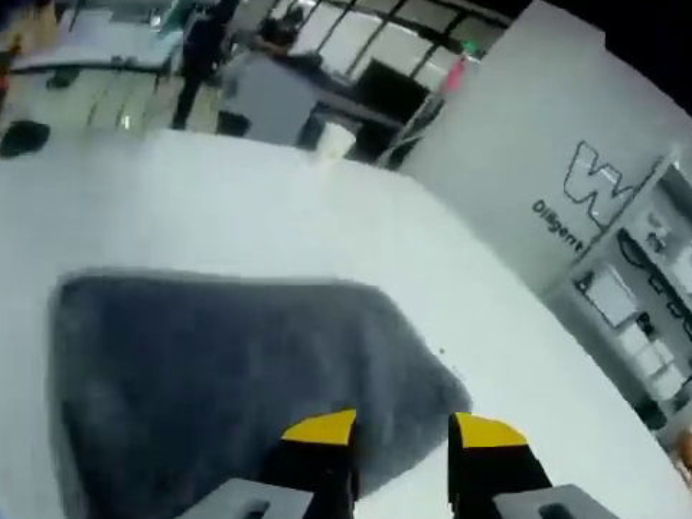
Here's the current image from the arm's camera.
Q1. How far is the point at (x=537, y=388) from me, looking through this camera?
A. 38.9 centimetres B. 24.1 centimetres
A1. A

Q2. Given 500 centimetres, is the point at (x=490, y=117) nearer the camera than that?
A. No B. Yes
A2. B

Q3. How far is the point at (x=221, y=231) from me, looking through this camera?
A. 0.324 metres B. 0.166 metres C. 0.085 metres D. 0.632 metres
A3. A

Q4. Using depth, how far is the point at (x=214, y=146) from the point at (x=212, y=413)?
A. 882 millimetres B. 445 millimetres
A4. B

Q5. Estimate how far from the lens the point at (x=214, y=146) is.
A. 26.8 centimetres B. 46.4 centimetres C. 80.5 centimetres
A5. B

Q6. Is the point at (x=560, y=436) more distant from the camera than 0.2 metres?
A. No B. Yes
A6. B

